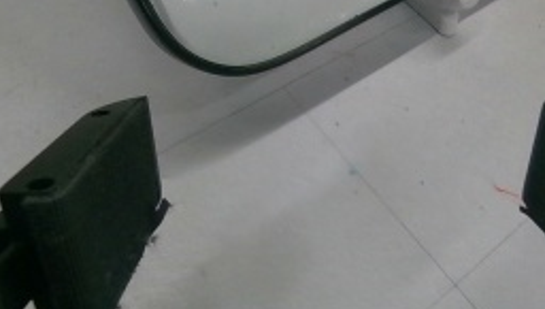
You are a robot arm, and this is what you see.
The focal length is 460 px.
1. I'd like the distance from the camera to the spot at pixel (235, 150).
Somewhere near 16.2 centimeters.
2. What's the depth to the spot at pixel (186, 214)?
Around 15.0 centimeters.
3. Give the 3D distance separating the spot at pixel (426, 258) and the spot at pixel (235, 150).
Looks like 7.4 centimeters.
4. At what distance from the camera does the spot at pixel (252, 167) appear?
Approximately 15.9 centimeters.
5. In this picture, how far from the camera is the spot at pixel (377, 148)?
Close to 16.6 centimeters.
